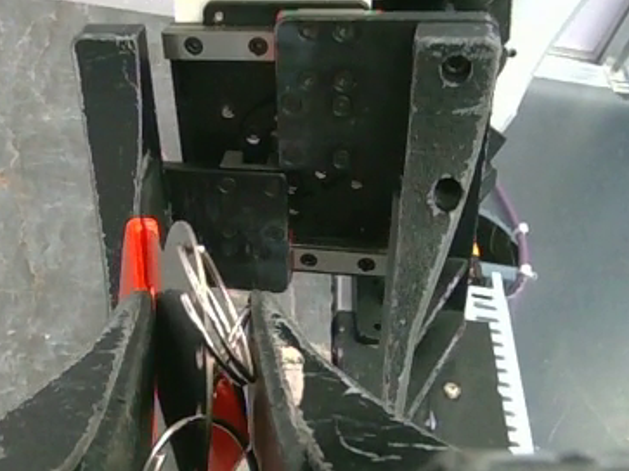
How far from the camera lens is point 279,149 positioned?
0.23m

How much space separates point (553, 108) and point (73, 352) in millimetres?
522

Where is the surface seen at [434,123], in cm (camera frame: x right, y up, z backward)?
(3.0, 2.9, -20.2)

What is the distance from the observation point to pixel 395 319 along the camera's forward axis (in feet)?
0.66

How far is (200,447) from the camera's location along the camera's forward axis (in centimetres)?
13.3

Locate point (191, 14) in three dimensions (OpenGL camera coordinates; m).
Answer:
(-0.038, 0.067, -0.224)

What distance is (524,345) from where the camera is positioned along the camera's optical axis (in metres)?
0.56

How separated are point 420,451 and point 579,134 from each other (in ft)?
2.35

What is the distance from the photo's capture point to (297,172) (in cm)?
23.9

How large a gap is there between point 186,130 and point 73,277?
0.31m

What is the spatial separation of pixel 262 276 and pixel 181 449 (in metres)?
0.13

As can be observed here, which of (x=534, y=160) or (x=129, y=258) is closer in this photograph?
(x=129, y=258)

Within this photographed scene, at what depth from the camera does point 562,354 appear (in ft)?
1.86

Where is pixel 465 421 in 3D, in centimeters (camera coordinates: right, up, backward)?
(9.6, -12.2, -51.1)

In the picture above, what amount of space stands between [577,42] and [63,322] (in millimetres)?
608

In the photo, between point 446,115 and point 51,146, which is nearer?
point 446,115

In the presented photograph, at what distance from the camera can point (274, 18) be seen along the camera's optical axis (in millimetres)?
221

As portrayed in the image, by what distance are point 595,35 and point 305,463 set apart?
0.83 metres

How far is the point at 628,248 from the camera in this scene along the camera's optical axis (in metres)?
0.65

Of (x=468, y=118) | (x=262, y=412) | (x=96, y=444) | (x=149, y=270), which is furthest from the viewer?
(x=468, y=118)

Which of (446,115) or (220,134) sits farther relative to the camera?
(220,134)

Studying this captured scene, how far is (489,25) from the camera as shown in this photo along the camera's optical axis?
0.20 meters

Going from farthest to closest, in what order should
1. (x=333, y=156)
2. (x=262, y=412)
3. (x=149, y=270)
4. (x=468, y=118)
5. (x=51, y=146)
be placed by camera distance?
(x=51, y=146) > (x=333, y=156) > (x=468, y=118) > (x=149, y=270) > (x=262, y=412)
